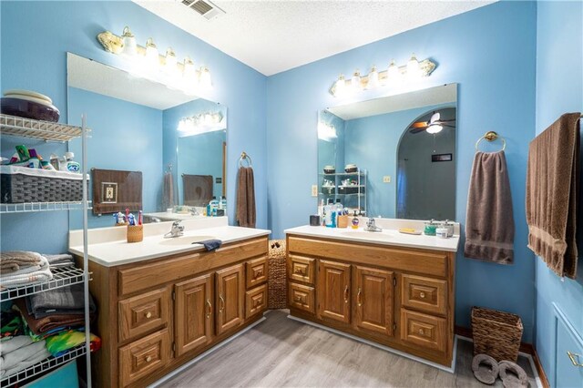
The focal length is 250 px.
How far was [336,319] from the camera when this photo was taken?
209cm

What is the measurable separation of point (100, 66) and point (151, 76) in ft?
1.16

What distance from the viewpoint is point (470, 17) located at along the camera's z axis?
6.58 feet

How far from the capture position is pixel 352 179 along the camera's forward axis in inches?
103

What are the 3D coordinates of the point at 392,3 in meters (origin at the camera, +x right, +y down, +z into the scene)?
(0.76, -1.45, 1.93)

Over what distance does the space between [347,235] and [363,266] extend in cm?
33

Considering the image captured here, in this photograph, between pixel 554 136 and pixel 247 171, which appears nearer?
pixel 554 136

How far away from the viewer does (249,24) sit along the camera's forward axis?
2.17 meters

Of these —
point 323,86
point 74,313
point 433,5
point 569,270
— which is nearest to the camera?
point 569,270

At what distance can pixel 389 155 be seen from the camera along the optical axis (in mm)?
2406

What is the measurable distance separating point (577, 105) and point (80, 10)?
2.81 metres

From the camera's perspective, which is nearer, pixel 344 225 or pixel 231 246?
pixel 231 246

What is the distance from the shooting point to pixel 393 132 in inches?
93.8

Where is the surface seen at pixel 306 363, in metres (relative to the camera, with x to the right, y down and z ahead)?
(0.10, 1.18, 1.77)

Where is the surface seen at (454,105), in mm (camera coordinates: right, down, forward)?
(1336, -730, 2088)

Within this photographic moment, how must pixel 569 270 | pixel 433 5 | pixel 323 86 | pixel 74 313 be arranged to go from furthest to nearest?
pixel 323 86 → pixel 433 5 → pixel 74 313 → pixel 569 270

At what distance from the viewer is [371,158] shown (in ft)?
8.21

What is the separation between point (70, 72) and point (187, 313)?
1.71 meters

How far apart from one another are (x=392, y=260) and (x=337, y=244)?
424 mm

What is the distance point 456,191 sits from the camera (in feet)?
6.88

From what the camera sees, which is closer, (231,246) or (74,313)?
(74,313)

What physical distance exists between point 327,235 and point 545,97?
1.70 metres

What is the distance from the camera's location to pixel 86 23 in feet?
5.45
